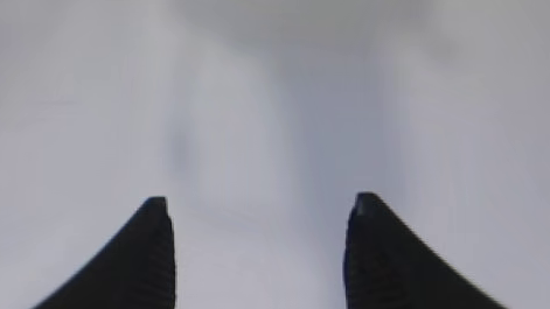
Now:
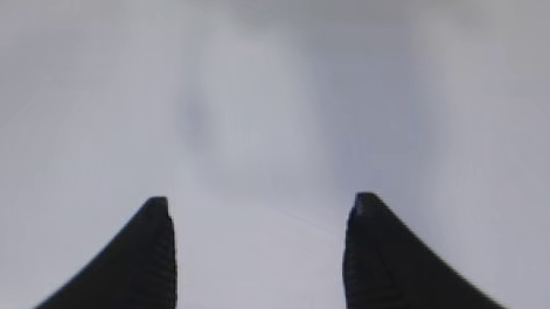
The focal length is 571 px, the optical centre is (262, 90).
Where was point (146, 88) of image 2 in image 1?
[121, 108]
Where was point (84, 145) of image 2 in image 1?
[58, 163]
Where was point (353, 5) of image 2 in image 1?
[323, 33]
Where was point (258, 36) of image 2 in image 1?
[232, 60]
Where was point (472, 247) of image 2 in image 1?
hidden
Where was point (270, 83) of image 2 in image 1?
[242, 105]
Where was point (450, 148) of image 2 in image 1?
[413, 171]
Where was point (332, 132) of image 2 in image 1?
[301, 154]
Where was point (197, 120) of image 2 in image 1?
[171, 140]
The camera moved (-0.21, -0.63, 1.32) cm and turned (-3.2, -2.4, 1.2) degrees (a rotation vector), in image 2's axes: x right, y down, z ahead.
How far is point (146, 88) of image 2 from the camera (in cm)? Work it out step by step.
In image 1: (121, 108)
Lens distortion: small
With the camera's turn undone = (121, 108) rotated by (3.2, 2.4, -1.2) degrees = (146, 79)
Shift in y = 79 - 88 = -9 px, too small to triangulate
Depth by eye ~ 38.0 cm
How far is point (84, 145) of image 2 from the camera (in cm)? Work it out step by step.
In image 1: (58, 163)
Lens distortion: small
With the camera's turn undone = (58, 163) rotated by (3.2, 2.4, -1.2) degrees = (87, 134)
Shift in y = 134 - 145 = -11 px
Pixels from centre = 134 - 90 = 44 px
Depth = (focal length * move down - pixels from centre * move ahead) / shift = (571 * (-0.63) - 44 * 1.32) / (-11) = (-359.73 - 58.08) / (-11) = -417.81 / (-11) = 38.0 cm
